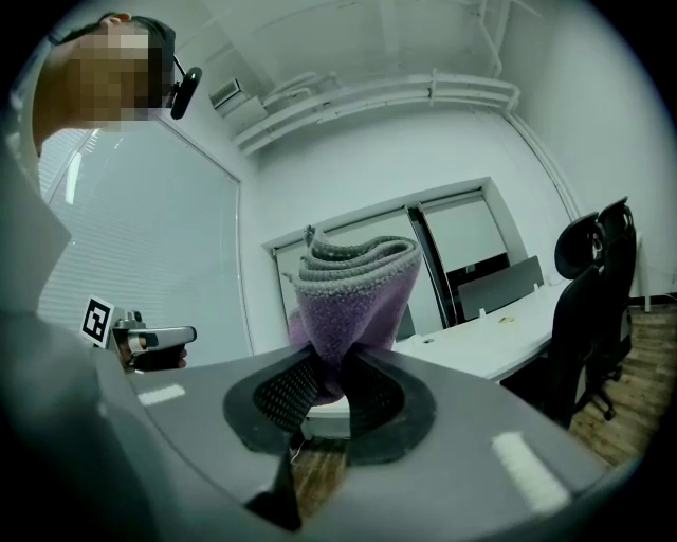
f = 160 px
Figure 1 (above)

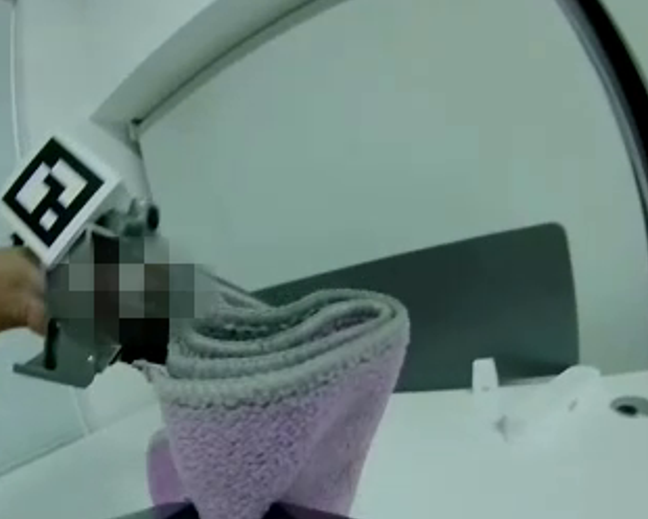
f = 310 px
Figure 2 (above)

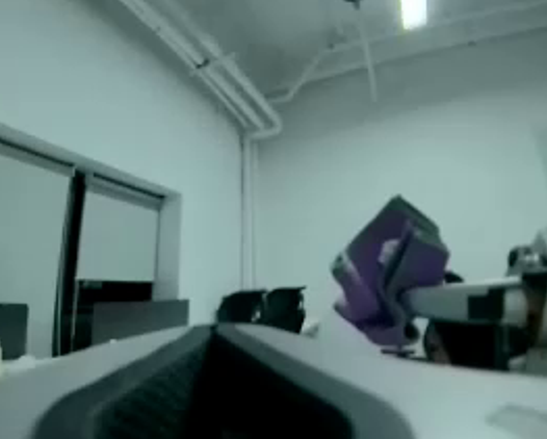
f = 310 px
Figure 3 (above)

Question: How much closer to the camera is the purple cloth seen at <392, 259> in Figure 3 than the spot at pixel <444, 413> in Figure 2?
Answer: 0.6 ft

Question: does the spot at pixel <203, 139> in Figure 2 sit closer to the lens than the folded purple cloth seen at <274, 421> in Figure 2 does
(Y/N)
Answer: N

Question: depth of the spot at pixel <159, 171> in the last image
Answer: 6.8 ft

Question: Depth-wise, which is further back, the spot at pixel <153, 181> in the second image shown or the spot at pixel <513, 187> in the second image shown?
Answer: the spot at pixel <153, 181> in the second image shown

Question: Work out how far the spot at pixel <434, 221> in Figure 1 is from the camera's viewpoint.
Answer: 4.1 ft

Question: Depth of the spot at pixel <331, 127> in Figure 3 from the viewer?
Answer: 11.1 ft

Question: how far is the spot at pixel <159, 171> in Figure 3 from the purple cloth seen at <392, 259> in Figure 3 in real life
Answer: 6.6 ft

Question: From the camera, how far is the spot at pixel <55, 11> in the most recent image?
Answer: 4.1 ft

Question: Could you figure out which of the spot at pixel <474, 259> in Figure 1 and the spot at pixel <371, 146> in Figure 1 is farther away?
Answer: the spot at pixel <371, 146> in Figure 1

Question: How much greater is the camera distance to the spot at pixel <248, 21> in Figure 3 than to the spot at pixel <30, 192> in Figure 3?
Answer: 4.8 ft

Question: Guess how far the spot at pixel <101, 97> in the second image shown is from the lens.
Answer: 3.1 ft

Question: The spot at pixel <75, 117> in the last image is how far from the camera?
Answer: 4.6 ft

